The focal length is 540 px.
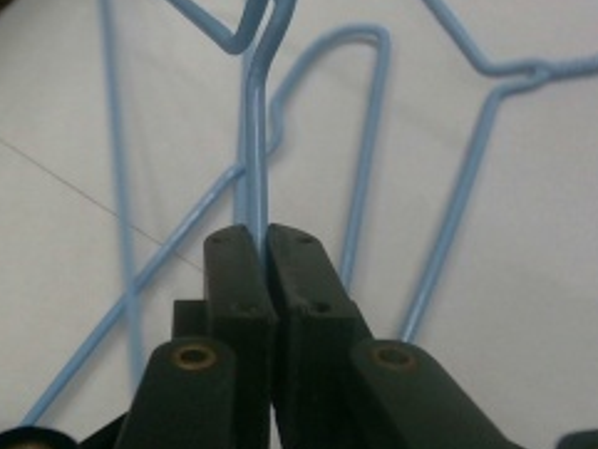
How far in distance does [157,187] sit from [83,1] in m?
0.130

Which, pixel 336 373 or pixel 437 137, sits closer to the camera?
pixel 336 373

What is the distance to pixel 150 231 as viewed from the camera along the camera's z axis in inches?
8.25

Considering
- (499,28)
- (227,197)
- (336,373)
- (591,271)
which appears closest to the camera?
(336,373)

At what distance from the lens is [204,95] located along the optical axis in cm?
23.8

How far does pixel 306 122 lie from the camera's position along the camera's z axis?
0.226 metres

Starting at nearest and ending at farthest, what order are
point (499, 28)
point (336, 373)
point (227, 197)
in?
point (336, 373) → point (227, 197) → point (499, 28)

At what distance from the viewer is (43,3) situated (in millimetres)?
278

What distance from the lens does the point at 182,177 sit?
0.721 ft

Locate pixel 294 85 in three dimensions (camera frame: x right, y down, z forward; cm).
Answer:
(-0.3, -5.9, 23.5)

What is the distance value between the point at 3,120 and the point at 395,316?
20.0 centimetres

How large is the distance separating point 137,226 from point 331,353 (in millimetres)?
152

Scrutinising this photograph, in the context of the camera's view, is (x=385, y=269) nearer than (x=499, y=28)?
Yes

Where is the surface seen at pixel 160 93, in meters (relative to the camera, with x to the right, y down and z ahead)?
(-0.063, -0.060, 0.241)

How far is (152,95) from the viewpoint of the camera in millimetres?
241

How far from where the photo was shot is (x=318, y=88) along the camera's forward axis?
0.233 m

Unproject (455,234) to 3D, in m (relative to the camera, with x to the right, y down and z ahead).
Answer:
(0.053, 0.004, 0.198)

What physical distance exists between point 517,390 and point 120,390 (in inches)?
5.05

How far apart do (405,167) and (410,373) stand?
0.149m

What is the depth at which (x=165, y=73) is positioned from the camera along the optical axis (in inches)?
9.69

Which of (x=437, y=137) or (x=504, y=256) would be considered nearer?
(x=504, y=256)

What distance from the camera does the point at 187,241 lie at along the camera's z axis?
0.207 meters

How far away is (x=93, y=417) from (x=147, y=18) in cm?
19.1
